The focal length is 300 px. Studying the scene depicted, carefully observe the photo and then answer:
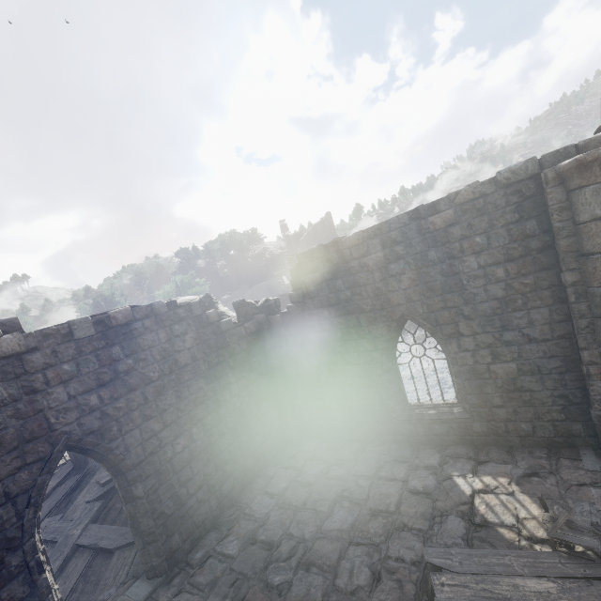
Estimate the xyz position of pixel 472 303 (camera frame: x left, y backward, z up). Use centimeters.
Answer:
(-445, -775, -8)

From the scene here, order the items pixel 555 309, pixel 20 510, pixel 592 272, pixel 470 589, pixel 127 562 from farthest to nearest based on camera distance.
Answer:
pixel 127 562 > pixel 555 309 > pixel 592 272 > pixel 20 510 > pixel 470 589

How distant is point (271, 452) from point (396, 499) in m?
4.81

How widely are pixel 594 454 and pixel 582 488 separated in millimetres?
1244

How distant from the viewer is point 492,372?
7.87 m

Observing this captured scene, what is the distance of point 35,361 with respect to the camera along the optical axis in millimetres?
6152

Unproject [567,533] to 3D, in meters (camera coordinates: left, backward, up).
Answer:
(-4.43, -4.98, -3.87)

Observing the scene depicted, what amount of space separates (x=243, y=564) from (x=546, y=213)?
34.6ft

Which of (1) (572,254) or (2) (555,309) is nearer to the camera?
(1) (572,254)

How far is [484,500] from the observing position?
22.3ft

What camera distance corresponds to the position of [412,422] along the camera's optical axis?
937 cm

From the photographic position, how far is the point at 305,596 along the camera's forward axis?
5949 mm

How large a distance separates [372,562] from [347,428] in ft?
14.8

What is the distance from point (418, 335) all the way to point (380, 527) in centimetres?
2535

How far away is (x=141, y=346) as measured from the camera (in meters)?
7.94

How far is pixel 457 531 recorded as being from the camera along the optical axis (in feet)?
20.7

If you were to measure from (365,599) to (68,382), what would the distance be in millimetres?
7374

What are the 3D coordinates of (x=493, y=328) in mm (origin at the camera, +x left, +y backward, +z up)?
(-4914, -7652, -705)

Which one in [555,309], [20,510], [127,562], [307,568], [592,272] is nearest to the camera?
[20,510]

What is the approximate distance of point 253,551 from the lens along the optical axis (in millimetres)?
7316

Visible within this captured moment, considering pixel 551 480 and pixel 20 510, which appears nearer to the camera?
pixel 20 510

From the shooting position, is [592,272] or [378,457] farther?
[378,457]

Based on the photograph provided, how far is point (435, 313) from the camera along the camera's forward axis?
27.1 ft
